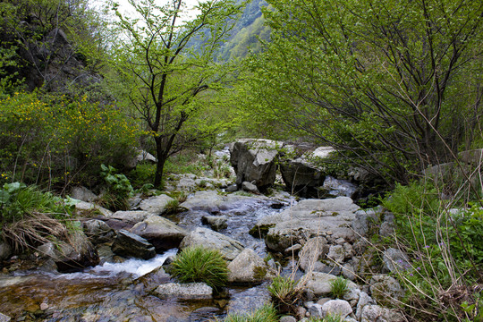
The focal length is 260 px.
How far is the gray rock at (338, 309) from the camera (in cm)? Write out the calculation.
Opposite edges: (321, 307), (352, 309)
True size ≈ 35.9 cm
Size in pixels = √((352 − 321)² + (309 − 307)²) = 31 px
Distance = focal length × true size / size in pixels = 260 × 35.9 / 31 = 301.1 cm
